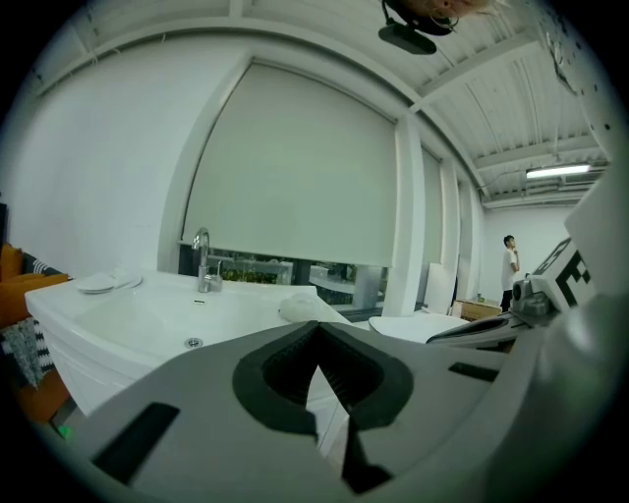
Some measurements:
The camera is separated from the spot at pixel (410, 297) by 1142 mm.
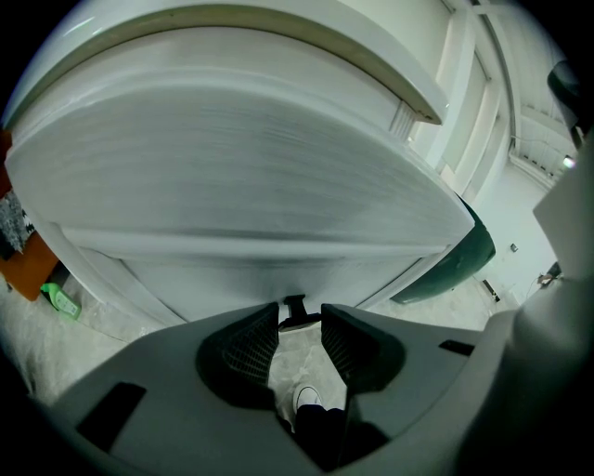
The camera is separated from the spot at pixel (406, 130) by 169 mm.
